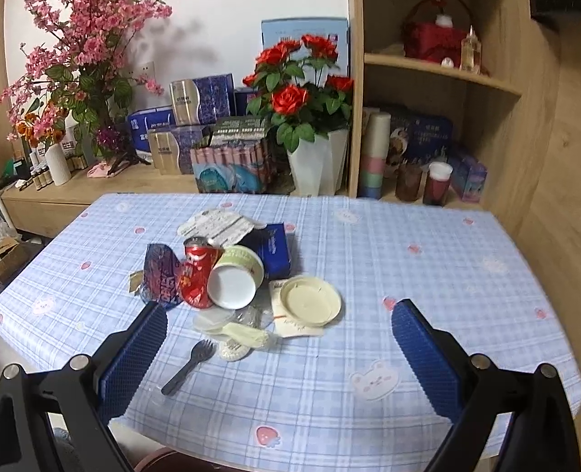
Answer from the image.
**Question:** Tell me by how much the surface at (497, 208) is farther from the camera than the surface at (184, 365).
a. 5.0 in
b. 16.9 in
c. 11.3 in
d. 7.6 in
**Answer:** c

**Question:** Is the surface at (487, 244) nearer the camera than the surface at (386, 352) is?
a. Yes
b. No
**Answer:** b

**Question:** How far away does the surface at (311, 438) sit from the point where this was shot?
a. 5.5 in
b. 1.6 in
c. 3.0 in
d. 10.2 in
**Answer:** d

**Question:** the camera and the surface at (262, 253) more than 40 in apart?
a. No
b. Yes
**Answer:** a

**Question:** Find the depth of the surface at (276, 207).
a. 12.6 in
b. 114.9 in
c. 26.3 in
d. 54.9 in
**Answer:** c

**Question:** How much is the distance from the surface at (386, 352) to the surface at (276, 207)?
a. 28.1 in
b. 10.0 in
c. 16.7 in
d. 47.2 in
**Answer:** c

